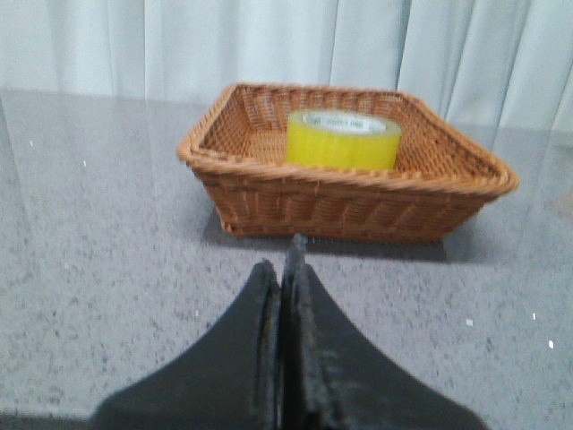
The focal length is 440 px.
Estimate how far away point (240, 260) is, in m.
0.304
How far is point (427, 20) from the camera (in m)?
0.706
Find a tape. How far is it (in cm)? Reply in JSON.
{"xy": [345, 139], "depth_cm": 38.5}
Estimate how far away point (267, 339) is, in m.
0.086
